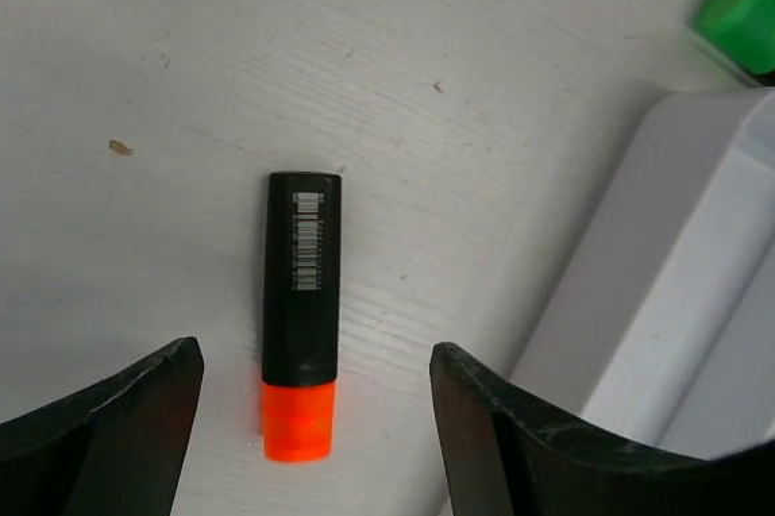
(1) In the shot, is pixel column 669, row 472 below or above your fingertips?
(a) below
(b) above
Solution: (a) below
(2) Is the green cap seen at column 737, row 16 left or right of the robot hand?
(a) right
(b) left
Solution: (a) right
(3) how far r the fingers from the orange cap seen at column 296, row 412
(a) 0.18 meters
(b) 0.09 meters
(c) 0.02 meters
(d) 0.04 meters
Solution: (d) 0.04 meters
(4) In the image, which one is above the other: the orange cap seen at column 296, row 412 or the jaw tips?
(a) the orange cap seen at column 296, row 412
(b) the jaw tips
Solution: (b) the jaw tips
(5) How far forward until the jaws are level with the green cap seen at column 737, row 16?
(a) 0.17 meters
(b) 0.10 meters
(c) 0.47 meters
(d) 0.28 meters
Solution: (b) 0.10 meters
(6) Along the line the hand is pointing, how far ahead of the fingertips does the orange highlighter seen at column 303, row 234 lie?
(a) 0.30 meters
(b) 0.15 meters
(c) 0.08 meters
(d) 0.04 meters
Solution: (d) 0.04 meters
